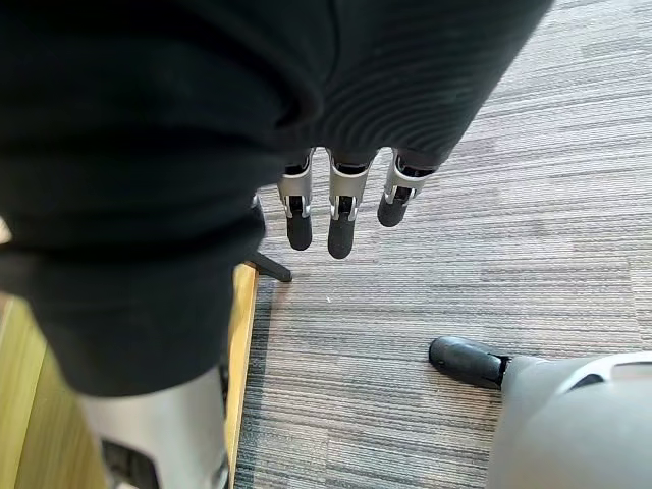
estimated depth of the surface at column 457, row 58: 5.5 cm
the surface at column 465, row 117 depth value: 7.5 cm
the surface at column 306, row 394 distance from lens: 58.9 cm
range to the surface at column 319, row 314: 62.1 cm
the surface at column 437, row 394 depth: 51.3 cm
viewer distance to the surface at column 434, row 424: 50.3 cm
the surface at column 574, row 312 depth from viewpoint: 47.4 cm
